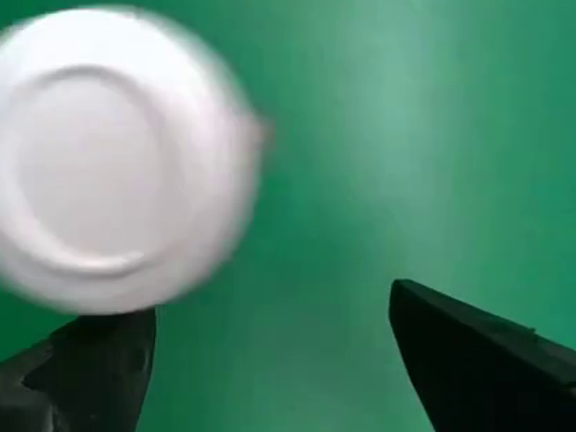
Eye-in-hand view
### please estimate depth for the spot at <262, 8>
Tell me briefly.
Approximately 171mm.

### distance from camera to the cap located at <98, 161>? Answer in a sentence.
The cap located at <98, 161> sits about 69mm away.

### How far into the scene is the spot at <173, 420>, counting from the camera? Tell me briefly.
203mm, roughly.

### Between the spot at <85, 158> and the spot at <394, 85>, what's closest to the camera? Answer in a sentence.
The spot at <85, 158> is the nearer one.

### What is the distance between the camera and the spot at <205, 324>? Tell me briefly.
Approximately 194mm.

